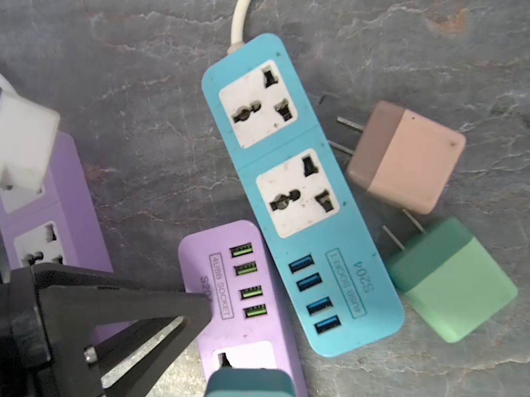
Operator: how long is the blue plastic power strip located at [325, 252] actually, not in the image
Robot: 15.7 cm
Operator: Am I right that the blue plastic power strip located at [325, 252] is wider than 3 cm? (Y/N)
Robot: Y
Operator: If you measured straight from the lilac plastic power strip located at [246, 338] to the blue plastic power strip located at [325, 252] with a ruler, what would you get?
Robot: 6.0 cm
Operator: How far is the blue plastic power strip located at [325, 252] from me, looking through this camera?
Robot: 16.8 cm
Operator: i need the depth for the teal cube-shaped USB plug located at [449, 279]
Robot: 15.8 cm
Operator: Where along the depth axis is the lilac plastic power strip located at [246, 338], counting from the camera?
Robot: 17.7 cm
